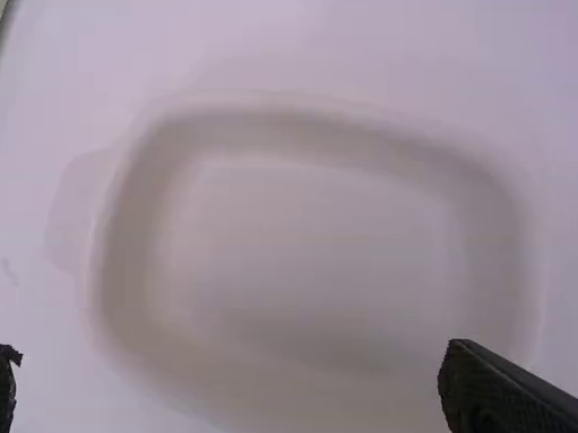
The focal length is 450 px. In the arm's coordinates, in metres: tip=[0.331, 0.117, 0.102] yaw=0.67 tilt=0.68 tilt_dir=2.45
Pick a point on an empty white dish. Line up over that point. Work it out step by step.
Empty white dish: pixel (305, 257)
Spot straight below the gripper: (276, 327)
Offset right in the image ≈ 0.017 m
Offset up in the image ≈ 0.035 m
Image right, in the arm's axes = (cos(yaw), sin(yaw)) = (cos(0.67), sin(0.67)) = (0.784, 0.621)
Image up, in the arm's axes = (-sin(yaw), cos(yaw)) = (-0.621, 0.784)
Move = offset right × image right + offset up × image up = 0.017 × (0.784, 0.621) + 0.035 × (-0.621, 0.784) = (-0.008, 0.038) m
Goal = tip + move = (0.331, 0.117) + (-0.008, 0.038) = (0.323, 0.155) m
Distance to move = √((-0.008)² + 0.038²) = 0.039 m
Already lined up (within 0.02 m)? 0.039 ≥ 0.02, so no
